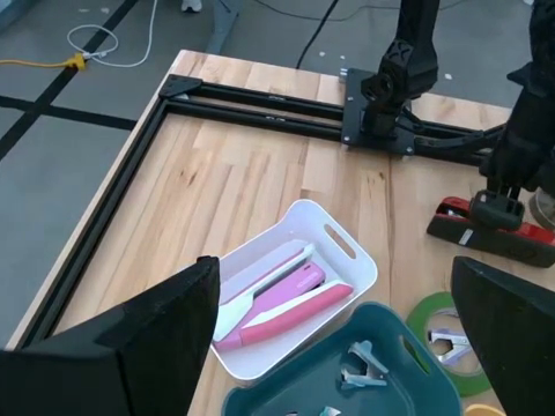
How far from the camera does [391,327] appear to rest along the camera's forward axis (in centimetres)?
39.2

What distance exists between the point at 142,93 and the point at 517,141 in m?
1.935

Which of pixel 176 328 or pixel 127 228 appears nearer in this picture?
pixel 176 328

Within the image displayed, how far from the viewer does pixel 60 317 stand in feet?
1.474

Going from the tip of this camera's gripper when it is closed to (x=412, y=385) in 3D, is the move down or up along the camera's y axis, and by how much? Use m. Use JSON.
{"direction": "down", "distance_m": 0.173}

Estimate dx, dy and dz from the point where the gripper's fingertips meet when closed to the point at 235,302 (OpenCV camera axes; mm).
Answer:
(-66, 87, 321)

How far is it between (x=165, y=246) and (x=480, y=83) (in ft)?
7.948

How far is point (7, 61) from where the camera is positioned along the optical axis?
207.3 centimetres

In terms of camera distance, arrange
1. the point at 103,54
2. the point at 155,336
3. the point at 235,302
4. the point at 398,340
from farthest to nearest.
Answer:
the point at 103,54
the point at 235,302
the point at 398,340
the point at 155,336

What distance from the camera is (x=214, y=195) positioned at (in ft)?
1.858

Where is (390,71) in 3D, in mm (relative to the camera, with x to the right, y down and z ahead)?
(161, -195, 522)

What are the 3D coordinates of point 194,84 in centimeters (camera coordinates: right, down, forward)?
(-14.6, -21.9, 67.9)

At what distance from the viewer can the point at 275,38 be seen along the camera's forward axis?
7.813 feet

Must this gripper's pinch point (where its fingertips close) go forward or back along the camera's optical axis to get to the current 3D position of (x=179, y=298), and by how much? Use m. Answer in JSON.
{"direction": "back", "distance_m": 0.029}

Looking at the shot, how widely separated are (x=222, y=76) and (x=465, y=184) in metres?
0.488

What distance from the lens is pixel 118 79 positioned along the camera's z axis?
6.749 ft

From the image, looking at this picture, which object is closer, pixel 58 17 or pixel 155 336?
pixel 155 336

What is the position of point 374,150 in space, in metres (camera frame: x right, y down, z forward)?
(0.169, -0.100, 0.644)

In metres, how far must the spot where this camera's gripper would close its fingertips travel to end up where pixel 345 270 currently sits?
0.366

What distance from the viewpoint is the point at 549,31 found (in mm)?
333

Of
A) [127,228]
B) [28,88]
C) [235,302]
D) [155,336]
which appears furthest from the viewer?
[28,88]

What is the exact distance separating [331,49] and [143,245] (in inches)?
86.17

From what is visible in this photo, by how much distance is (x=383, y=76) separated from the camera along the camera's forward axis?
53.6cm

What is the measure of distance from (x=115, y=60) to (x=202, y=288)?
7.850 feet

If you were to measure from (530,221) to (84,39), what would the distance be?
2473mm

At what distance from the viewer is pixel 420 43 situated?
49.2 cm

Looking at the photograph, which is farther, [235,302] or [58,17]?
[58,17]
